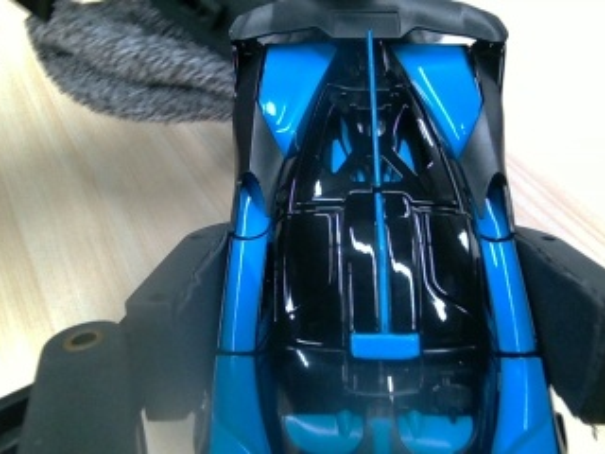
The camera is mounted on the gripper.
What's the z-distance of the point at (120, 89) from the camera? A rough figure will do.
About 0.14 m
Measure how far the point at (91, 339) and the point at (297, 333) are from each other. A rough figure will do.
About 0.03 m
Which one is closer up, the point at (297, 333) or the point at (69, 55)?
The point at (297, 333)
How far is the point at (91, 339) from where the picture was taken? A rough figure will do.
About 0.06 m
